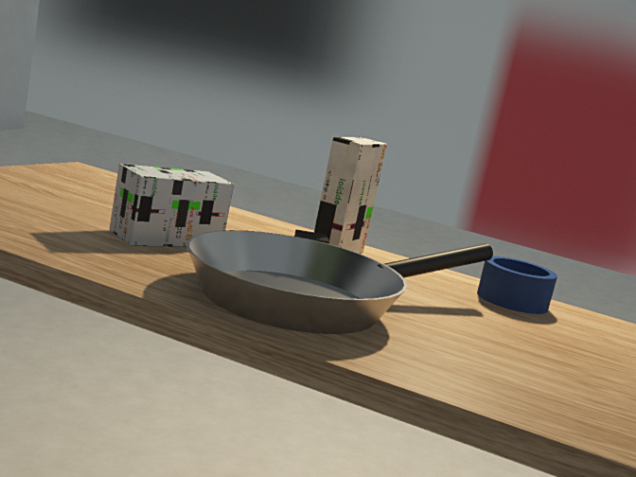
- measured depth of the box near column 167, row 204 (mm): 1014
- deeper object, the surface at column 321, row 268 vs the surface at column 235, row 217: surface at column 235, row 217
- the surface at column 339, row 139 range from camera (mm): 1110
